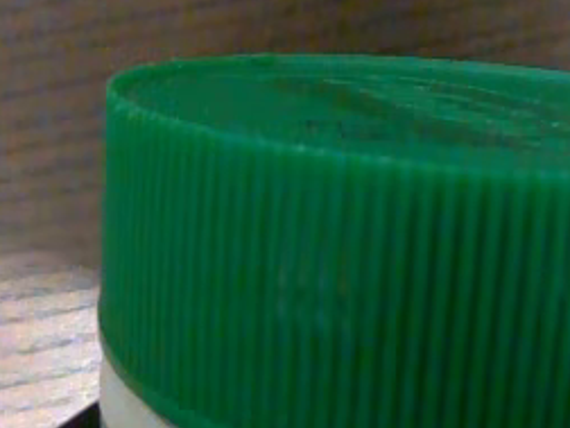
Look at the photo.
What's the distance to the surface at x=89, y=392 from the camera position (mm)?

127 millimetres

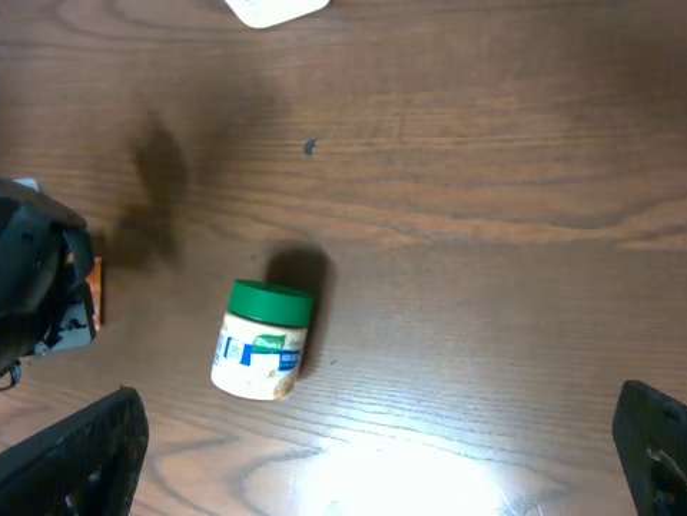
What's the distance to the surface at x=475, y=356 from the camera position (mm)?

360 millimetres

